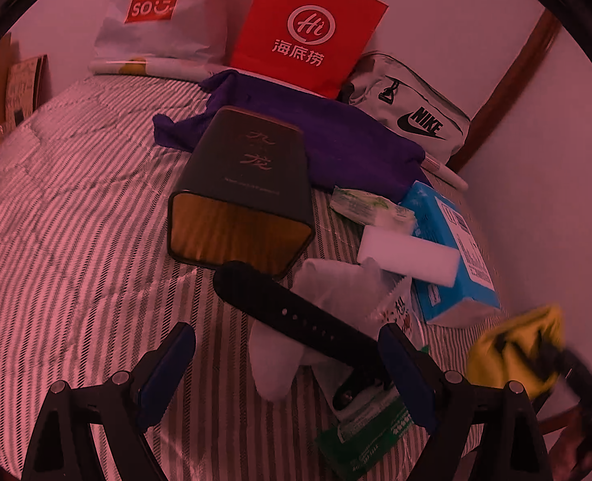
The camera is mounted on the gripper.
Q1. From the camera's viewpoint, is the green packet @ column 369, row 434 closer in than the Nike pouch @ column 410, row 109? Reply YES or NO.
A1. YES

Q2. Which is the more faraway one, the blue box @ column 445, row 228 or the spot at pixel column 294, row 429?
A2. the blue box @ column 445, row 228

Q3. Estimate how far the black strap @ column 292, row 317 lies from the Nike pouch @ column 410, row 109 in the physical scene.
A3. 52 centimeters

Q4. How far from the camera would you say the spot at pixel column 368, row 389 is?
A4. 14 centimeters

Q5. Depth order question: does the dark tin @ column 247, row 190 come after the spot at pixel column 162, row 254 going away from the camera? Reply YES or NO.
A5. NO

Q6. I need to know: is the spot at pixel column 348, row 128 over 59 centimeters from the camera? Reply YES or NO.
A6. NO

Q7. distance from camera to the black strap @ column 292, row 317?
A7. 11 centimeters

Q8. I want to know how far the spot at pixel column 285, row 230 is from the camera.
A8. 13 centimeters

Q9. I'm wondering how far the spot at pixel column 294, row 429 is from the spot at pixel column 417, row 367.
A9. 9 centimeters

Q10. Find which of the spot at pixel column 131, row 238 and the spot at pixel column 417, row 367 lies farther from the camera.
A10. the spot at pixel column 131, row 238

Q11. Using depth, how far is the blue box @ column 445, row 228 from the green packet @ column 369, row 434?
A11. 20 centimeters

